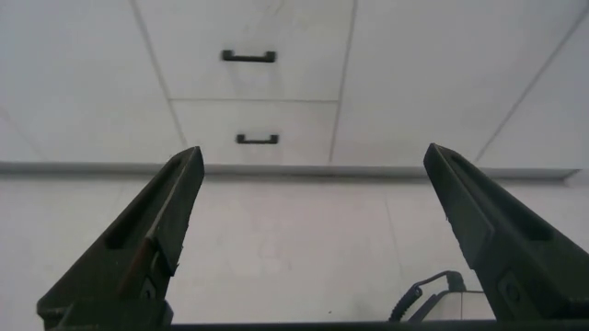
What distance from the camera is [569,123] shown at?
29.44 inches

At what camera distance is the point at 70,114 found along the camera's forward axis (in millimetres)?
690

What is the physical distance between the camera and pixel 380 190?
0.918 meters

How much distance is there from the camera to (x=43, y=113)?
2.253 ft

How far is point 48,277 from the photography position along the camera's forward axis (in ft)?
2.345

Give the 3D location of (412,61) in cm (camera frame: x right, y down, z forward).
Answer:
(24.3, -22.0, 59.5)

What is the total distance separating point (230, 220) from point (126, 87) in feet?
1.356

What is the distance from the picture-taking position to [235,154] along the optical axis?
791 millimetres

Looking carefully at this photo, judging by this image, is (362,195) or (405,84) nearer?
(405,84)

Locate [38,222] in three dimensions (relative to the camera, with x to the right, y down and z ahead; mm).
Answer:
(-690, 141, 806)

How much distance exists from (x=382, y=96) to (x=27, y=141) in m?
0.883

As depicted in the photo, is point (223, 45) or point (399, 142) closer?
point (223, 45)

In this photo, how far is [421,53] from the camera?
22.98 inches

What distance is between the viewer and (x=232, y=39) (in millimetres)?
555

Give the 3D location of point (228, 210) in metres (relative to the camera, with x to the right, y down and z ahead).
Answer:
(-0.179, 0.113, 0.850)

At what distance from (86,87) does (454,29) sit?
0.751 metres

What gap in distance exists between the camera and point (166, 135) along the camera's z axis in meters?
0.740

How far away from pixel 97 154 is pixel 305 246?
0.606 m

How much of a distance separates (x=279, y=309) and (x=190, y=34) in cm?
61.3

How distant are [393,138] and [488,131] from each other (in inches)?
9.79

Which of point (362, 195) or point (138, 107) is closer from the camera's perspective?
point (138, 107)
